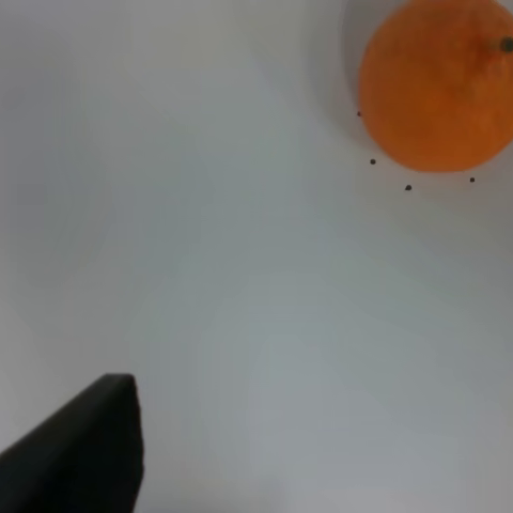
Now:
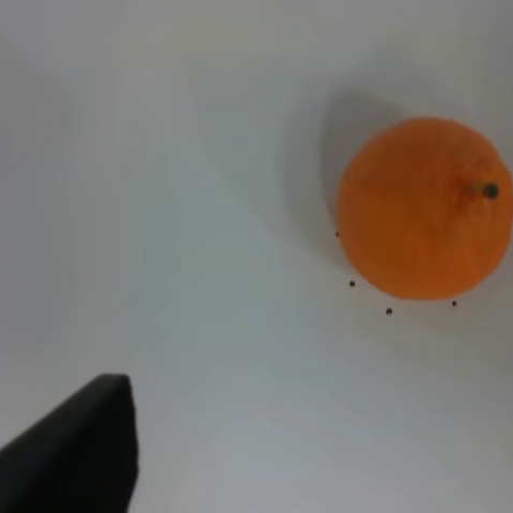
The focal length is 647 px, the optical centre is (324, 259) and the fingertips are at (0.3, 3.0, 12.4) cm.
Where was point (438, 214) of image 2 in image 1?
[457, 76]
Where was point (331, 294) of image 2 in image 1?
[353, 173]
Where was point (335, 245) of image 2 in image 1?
[356, 123]
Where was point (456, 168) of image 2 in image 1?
[475, 27]
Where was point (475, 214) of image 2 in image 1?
[493, 74]
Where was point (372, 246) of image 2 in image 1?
[393, 115]
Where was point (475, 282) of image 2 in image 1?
[493, 153]
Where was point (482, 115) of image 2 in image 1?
out of view
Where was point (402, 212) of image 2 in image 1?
[422, 77]
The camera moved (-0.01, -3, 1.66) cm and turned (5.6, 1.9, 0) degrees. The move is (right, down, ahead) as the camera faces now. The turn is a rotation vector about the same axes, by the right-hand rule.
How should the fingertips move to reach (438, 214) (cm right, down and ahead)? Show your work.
In image 1: (457, 76)
Lens distortion: small
With the camera's turn undone = (457, 76) rotated by (-5.6, -1.9, 0) degrees = (432, 144)
Disparity in y = 144 - 214 = -70 px
Pixels from centre = 144 - 259 = -115 px
Depth = (focal length * move down - pixels from centre * move ahead) / disparity = (647 * (-3) - (-115) * 1.66) / (-70) = (-1941 - (-190.9)) / (-70) = -1750.1 / (-70) = 25.0 cm
Right of the camera = (x - centre x) * depth / focal length = (438 - 324) * 25.0 / 647 = 4.4 cm
Down from the camera = (y - centre y) * depth / focal length = (214 - 259) * 25.0 / 647 = -1.7 cm
From the fingertips = (right, down, depth) - fingertips = (4.4, -1.7, 25.0) - (0.3, 3.0, 12.4) = (4.1, -4.7, 12.6) cm
If I closed now, would that point be between the fingertips? no
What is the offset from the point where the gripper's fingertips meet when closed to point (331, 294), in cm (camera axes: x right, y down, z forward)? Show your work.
In image 1: (353, 173)
Lens distortion: small
With the camera's turn undone = (353, 173) rotated by (-5.6, -1.9, 0) degrees = (331, 237)
Disparity in y = 237 - 294 = -57 px
Pixels from centre = 237 - 259 = -22 px
Depth = (focal length * move down - pixels from centre * move ahead) / disparity = (647 * (-3) - (-22) * 1.66) / (-57) = (-1941 - (-36.52)) / (-57) = -1904.48 / (-57) = 33.4 cm
Right of the camera = (x - centre x) * depth / focal length = (331 - 324) * 33.4 / 647 = 0.4 cm
Down from the camera = (y - centre y) * depth / focal length = (294 - 259) * 33.4 / 647 = 1.8 cm
From the fingertips = (right, down, depth) - fingertips = (0.4, 1.8, 33.4) - (0.3, 3.0, 12.4) = (0.1, -1.2, 21.0) cm
If I closed now, would that point be between the fingertips? no
